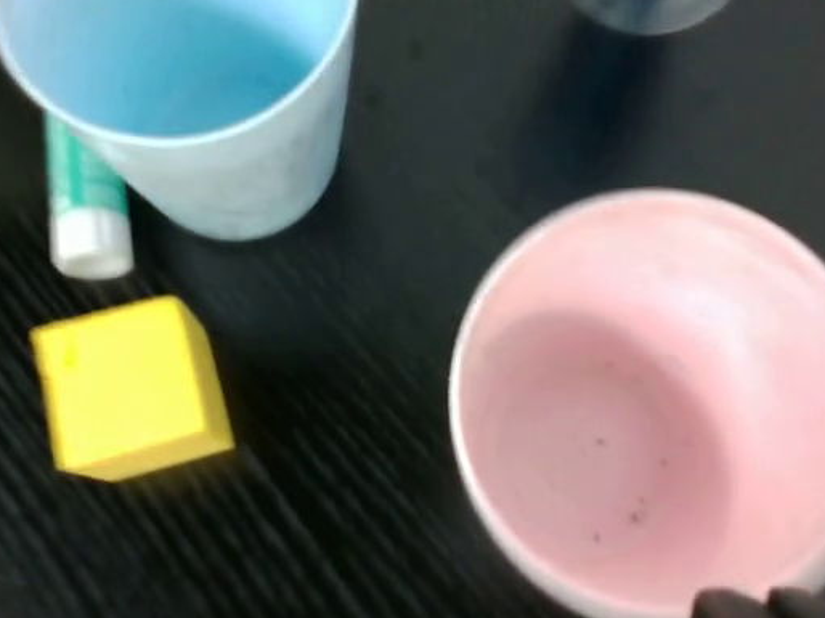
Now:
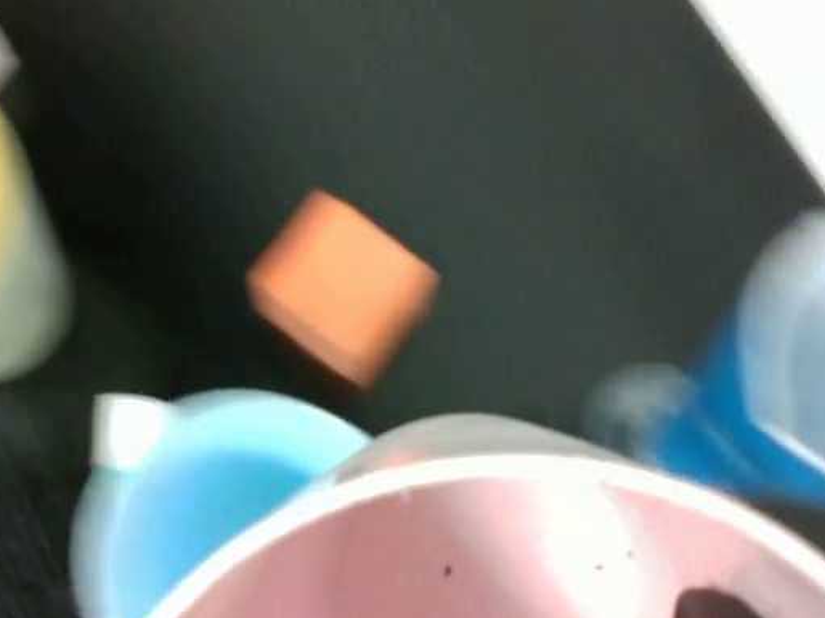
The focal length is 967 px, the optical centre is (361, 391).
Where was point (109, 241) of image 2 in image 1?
out of view
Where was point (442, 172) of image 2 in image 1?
out of view
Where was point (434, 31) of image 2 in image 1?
out of view
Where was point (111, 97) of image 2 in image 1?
out of view
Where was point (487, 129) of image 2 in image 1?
out of view
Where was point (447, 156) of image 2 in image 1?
out of view
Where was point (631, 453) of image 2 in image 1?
[597, 3]
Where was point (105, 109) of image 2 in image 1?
out of view
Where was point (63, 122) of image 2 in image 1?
out of view
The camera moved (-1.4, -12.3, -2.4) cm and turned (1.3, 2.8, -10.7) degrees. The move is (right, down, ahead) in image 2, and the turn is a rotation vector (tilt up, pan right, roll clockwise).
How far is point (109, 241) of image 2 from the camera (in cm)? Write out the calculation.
Match in image 1: out of view, so can't triangulate
Estimated depth ≈ 34.1 cm
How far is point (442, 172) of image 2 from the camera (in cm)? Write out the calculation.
Match in image 1: out of view, so can't triangulate
Estimated depth ≈ 35.5 cm
